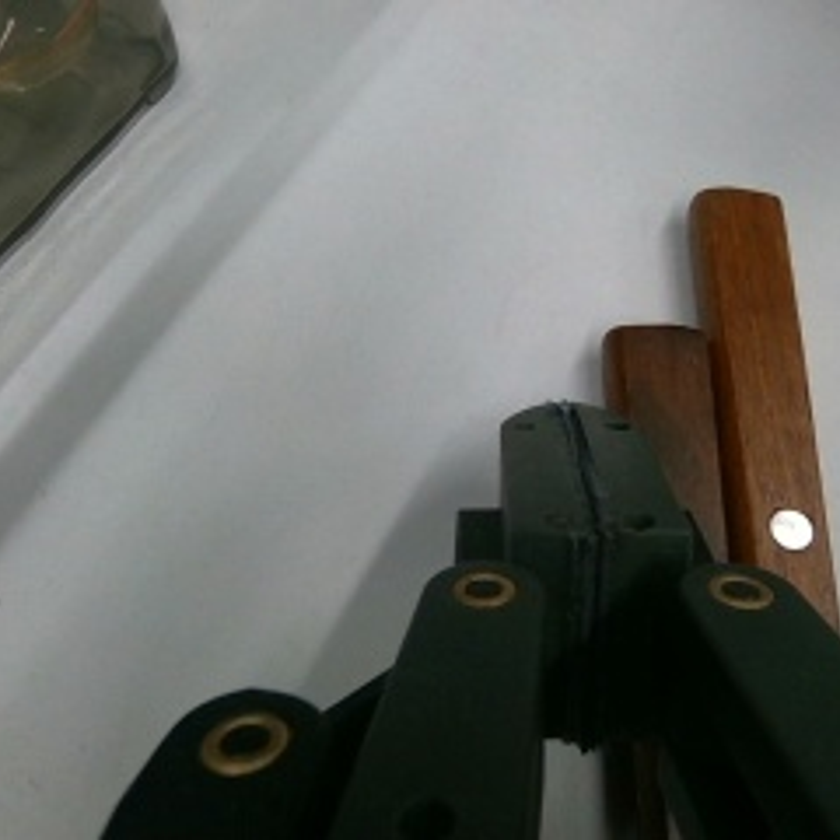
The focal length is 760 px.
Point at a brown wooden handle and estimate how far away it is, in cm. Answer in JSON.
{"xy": [740, 253], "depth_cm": 12.2}
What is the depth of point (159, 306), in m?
0.12
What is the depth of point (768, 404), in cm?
11.1
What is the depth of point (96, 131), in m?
0.13
